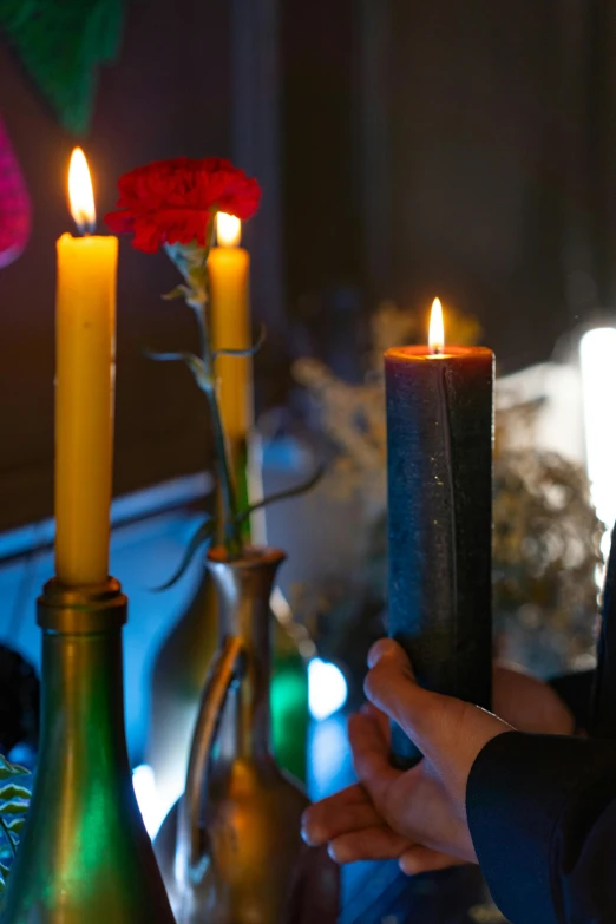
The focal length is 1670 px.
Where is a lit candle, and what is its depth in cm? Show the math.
Location: (441, 515)
Endpoints: (417, 759), (438, 302)
Span in the image = √((438 − 417)² + (759 − 302)²) = 457 px
Actual span ≈ 19.3 cm
Depth = focal length × actual span / span in the image = 1670 × 19.3 / 457 = 70.5 cm
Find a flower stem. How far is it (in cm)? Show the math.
Location: (218, 441)
Endpoints: (200, 302), (235, 557)
Span in the image = √((235 − 200)² + (557 − 302)²) = 257 px
Actual span ≈ 12.1 cm
Depth = focal length × actual span / span in the image = 1670 × 12.1 / 257 = 78.6 cm
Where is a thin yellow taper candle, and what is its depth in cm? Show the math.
Location: (84, 390)
Endpoints: (80, 152), (80, 584)
Span in the image = 584 − 152 = 432 px
Actual span ≈ 17.2 cm
Depth = focal length × actual span / span in the image = 1670 × 17.2 / 432 = 66.5 cm
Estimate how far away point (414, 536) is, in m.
0.71
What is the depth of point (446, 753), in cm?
70.4
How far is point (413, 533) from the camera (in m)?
0.71
